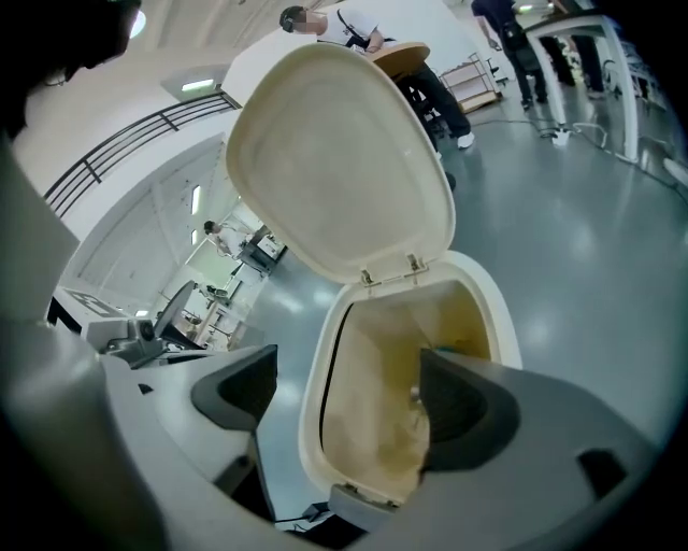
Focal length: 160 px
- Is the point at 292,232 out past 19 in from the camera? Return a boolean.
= False
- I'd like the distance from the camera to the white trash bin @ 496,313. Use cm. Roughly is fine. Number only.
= 10
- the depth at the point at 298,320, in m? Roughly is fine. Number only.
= 1.11
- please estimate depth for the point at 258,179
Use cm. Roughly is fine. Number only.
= 15
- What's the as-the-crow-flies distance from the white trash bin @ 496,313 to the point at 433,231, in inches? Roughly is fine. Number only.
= 4
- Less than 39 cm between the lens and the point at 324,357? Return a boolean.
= True
